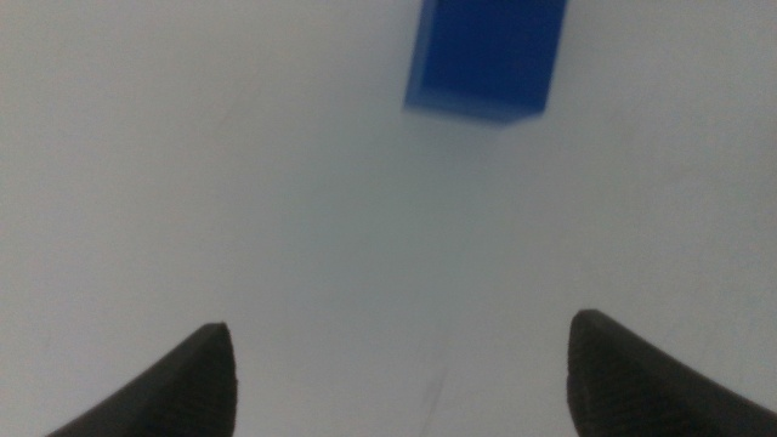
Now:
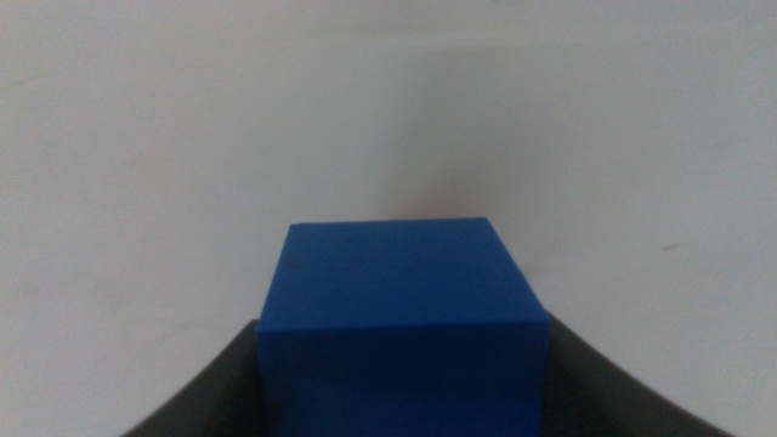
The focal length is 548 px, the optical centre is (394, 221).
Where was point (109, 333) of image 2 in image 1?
[587, 157]
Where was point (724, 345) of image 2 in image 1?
out of view
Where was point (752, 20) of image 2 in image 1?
out of view
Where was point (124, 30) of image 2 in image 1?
out of view
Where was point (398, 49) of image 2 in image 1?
out of view
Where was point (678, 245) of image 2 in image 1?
out of view
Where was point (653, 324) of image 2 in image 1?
out of view
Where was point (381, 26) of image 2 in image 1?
out of view
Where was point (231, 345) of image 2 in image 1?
on the gripper
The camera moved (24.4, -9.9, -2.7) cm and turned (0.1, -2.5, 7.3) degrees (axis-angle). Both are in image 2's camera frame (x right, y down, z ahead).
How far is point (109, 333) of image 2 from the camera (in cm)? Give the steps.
Match in image 1: (587, 157)
Lens distortion: small
Without the rotation = (587, 157) rotated by (-0.1, 2.5, -7.3) degrees = (604, 131)
Disparity in x = 604 − 109 = 495 px
Pixels from centre = 604 − 394 = 210 px
Depth = (focal length × move right − pixels from centre × move ahead) ÷ disparity = (548 × 24.4 − 210 × (-2.7)) ÷ 495 = (13371.2 − (-567)) ÷ 495 = 13938.2 ÷ 495 = 28.2 cm
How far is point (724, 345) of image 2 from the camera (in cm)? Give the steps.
Match in image 1: out of view, so can't triangulate
Depth by eye ≈ 29.9 cm
